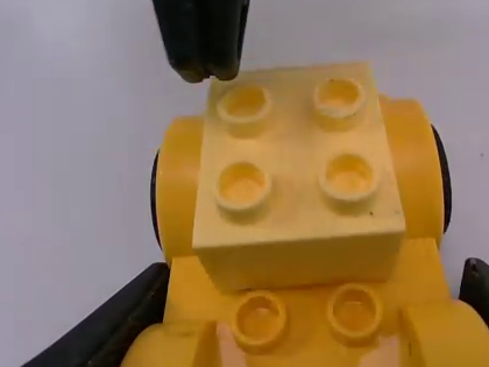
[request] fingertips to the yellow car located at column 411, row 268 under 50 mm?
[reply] Yes
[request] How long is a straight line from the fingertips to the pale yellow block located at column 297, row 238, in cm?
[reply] About 2.9 cm
